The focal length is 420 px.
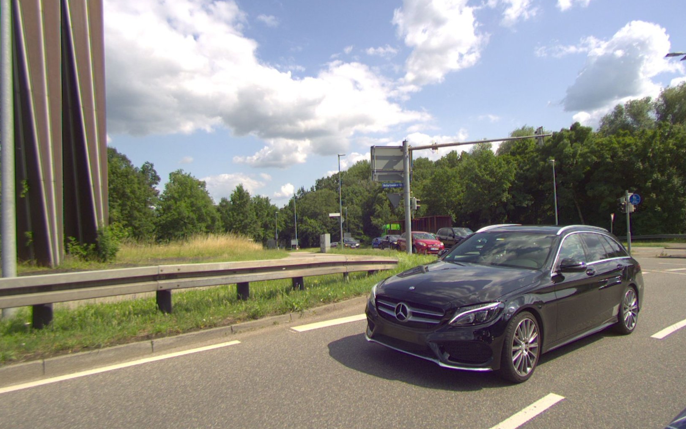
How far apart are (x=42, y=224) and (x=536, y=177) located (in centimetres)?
4595

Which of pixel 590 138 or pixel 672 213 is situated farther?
pixel 590 138

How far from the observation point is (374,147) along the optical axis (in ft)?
67.5

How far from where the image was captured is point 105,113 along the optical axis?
17.4m

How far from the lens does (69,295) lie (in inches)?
184

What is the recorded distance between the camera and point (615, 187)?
43278 mm

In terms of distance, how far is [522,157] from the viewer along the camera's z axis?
59516mm

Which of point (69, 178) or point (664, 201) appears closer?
point (69, 178)

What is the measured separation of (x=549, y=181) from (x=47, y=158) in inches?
1821

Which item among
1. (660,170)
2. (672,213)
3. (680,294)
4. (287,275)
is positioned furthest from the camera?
(660,170)

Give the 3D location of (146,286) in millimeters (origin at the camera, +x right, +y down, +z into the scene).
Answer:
(-2444, 866, 5221)

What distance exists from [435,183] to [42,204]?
174 feet

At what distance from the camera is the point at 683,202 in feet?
131

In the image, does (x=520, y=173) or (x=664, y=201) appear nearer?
(x=664, y=201)

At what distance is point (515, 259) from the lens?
6179 mm

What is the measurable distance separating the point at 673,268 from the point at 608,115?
5489 cm

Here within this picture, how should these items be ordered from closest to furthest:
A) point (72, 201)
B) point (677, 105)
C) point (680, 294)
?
point (680, 294) < point (72, 201) < point (677, 105)

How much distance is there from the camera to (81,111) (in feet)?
53.9

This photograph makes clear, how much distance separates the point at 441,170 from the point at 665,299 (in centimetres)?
5252

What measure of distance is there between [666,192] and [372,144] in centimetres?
3641

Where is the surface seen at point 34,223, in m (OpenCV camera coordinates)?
(-10.85, 0.29, 14.74)

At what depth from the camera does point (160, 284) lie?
5339mm

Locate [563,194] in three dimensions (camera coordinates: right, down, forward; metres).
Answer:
(24.14, -2.08, 45.81)
